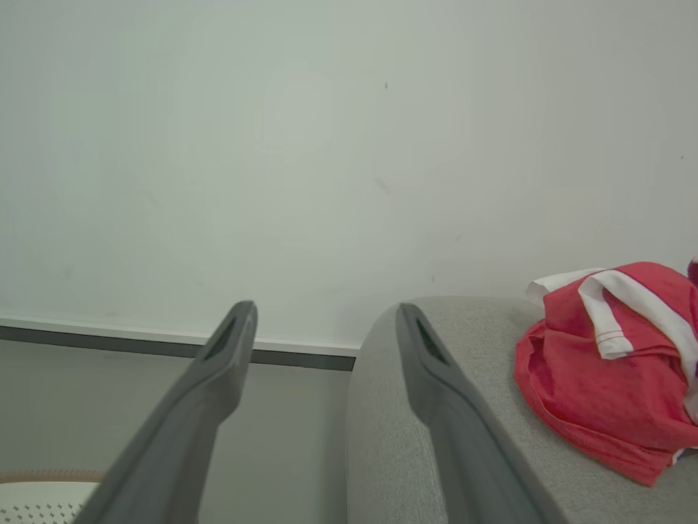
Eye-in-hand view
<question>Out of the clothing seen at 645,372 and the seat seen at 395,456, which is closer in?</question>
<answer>The clothing, I think.</answer>
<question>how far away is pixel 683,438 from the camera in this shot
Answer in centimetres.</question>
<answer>21.7 cm.</answer>
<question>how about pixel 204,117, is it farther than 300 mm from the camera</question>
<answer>yes</answer>
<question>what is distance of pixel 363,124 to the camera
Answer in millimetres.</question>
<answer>About 627 mm from the camera.</answer>
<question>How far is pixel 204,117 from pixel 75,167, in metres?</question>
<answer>About 0.269 m.</answer>
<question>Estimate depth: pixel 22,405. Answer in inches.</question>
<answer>It's 24.5 in away.</answer>
